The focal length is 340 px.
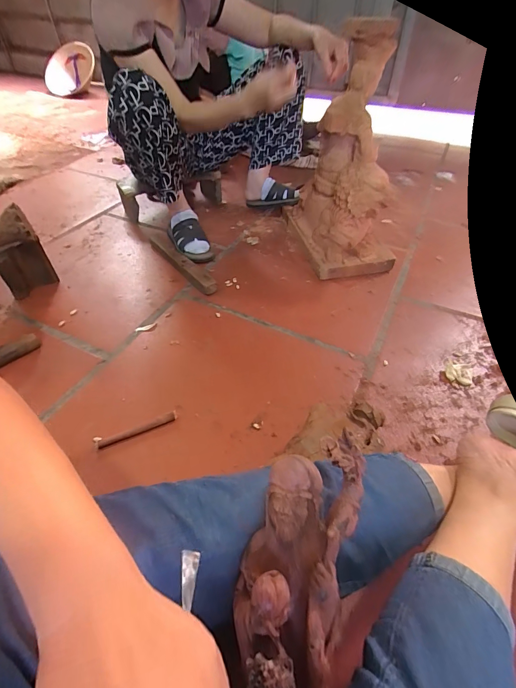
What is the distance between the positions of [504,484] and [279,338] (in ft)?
1.58

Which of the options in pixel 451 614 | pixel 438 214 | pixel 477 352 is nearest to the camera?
pixel 451 614

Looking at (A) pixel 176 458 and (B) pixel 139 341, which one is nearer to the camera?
(A) pixel 176 458

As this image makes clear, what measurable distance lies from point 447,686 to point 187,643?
0.21m

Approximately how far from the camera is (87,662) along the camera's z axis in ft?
0.51

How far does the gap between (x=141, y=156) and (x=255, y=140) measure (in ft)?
1.44

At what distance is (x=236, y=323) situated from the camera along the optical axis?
819 millimetres

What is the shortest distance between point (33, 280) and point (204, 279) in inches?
17.62

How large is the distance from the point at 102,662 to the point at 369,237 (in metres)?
0.97

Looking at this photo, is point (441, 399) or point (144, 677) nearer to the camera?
point (144, 677)

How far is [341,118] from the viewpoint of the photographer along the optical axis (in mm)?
784

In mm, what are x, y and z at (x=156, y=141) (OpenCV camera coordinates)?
(-231, -463, 773)

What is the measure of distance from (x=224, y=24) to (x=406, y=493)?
4.142 ft

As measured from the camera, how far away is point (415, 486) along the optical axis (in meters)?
0.42

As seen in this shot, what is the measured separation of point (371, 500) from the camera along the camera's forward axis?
1.287ft

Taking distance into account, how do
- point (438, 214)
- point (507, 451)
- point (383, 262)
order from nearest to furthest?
point (507, 451) → point (383, 262) → point (438, 214)

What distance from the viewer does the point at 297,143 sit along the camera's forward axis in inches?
42.04

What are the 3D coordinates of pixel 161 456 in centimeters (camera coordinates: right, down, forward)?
(-17.1, 20.0, 60.2)

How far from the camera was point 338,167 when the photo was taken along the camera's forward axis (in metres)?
0.87

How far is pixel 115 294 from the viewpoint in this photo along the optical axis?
90.0cm

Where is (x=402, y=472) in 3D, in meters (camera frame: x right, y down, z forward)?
(0.187, 0.167, 0.439)

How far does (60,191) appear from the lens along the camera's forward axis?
1.28 m

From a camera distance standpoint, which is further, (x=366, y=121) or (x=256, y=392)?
(x=366, y=121)
